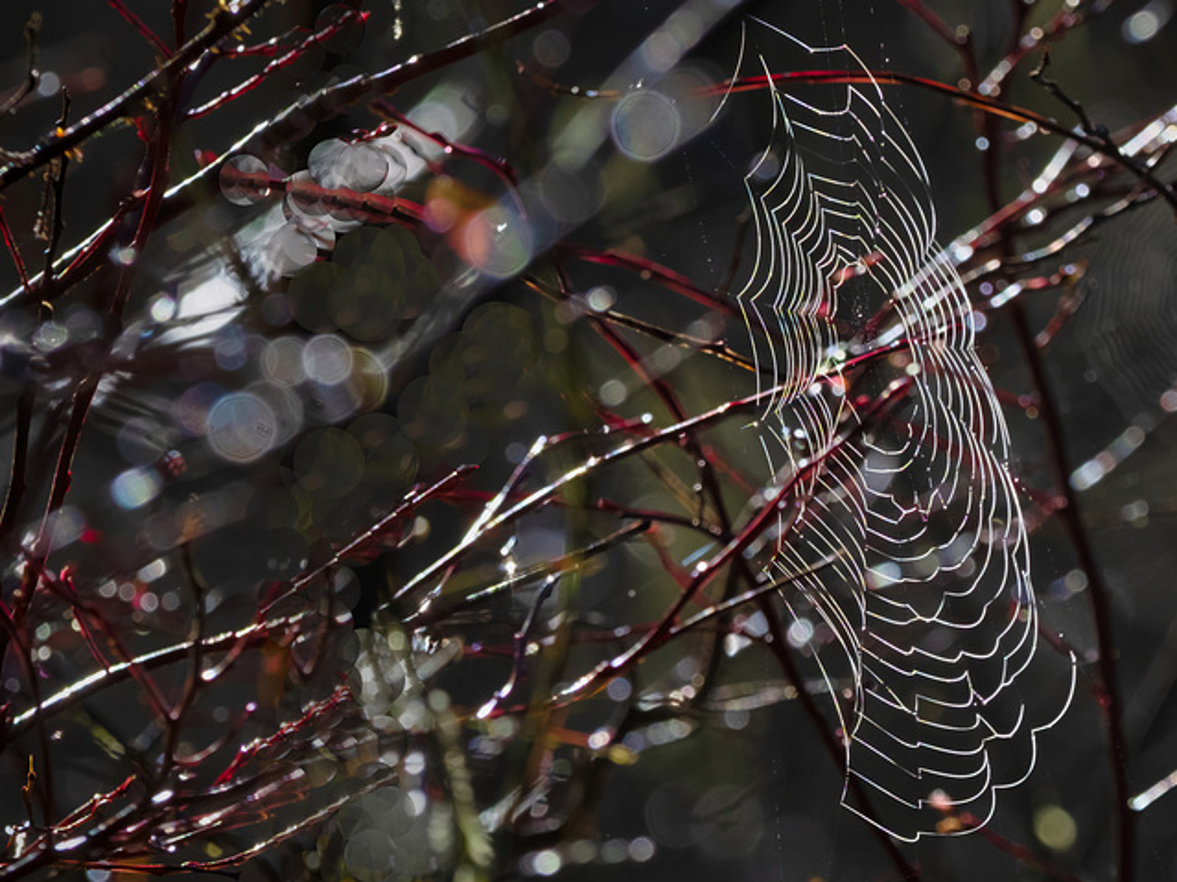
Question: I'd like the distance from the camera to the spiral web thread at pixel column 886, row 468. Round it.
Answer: 56 cm.

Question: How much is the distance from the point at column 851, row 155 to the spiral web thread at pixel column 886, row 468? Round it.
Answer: 13 cm.

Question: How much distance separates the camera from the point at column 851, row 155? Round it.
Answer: 48 cm.

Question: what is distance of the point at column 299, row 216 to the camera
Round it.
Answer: 39 cm.

